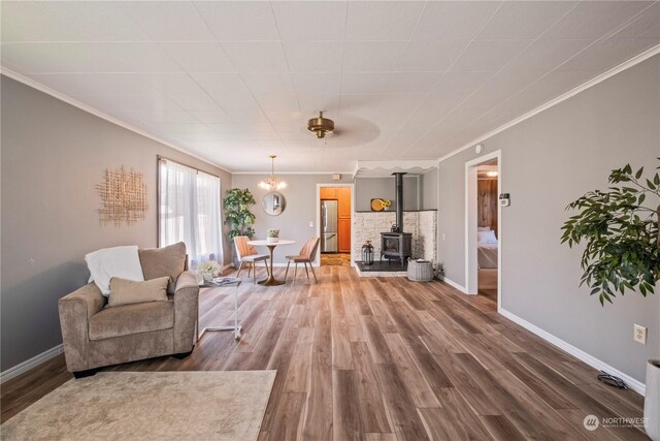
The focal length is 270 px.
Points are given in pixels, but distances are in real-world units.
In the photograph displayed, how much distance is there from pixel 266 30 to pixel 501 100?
7.77 ft

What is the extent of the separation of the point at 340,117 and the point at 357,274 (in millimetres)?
3794

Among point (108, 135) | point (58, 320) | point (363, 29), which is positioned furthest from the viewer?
point (108, 135)

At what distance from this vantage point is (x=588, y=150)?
7.73ft

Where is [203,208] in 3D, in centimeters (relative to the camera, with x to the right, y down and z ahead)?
(-254, -25, 540)

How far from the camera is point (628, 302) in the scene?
6.73 feet

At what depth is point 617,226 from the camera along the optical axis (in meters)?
2.23

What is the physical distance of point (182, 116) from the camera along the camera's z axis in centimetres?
314

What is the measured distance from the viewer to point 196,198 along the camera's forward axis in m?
5.09

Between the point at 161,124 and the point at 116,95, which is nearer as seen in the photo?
the point at 116,95

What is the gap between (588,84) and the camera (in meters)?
2.34

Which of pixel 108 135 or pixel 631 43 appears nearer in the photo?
pixel 631 43

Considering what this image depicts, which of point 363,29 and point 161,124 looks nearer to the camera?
point 363,29

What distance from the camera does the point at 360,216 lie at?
22.4ft

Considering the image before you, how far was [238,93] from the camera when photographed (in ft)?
8.45

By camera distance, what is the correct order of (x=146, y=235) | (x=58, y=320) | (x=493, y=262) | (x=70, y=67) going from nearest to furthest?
(x=70, y=67) < (x=58, y=320) < (x=146, y=235) < (x=493, y=262)

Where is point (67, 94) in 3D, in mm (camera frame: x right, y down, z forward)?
(-2496, -1196, 2557)

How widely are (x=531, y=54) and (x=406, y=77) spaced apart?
880mm

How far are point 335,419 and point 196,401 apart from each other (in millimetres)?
977

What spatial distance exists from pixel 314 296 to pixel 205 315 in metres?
1.59

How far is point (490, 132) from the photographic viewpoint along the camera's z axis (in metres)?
3.70

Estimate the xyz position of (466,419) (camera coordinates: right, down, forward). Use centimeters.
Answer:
(86, 126, 170)

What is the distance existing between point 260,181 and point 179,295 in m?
4.90
